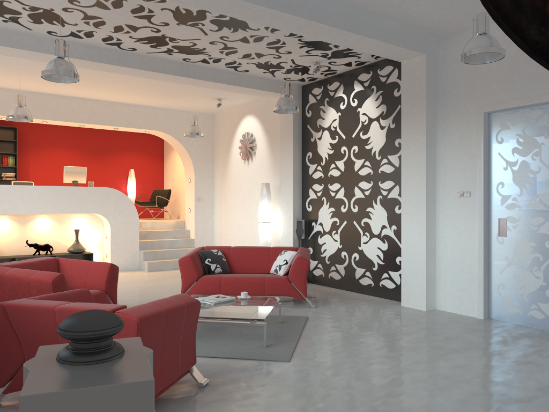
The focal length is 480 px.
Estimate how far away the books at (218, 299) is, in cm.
532.1
